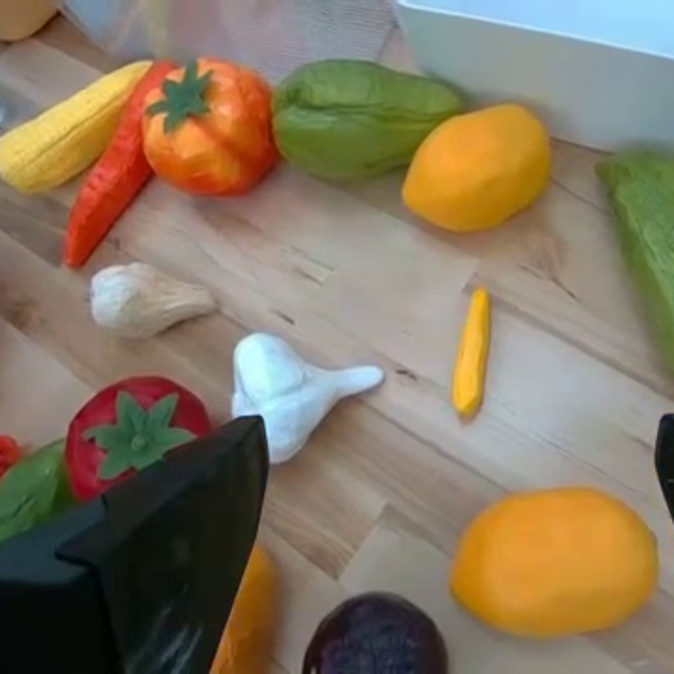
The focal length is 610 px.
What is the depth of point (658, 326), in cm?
27.3
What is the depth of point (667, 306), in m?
0.262
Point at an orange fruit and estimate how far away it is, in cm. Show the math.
Position in the image: (553, 558)
Edge pixels: (452, 572), (655, 552)
Apparent size = sqrt((655 - 452)^2 + (572 - 552)^2) = 204 px
Physical size ≈ 7.8 cm
Depth = focal length * physical size / apparent size = 610 * 7.8 / 204 = 23.3 cm
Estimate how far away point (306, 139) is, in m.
0.315
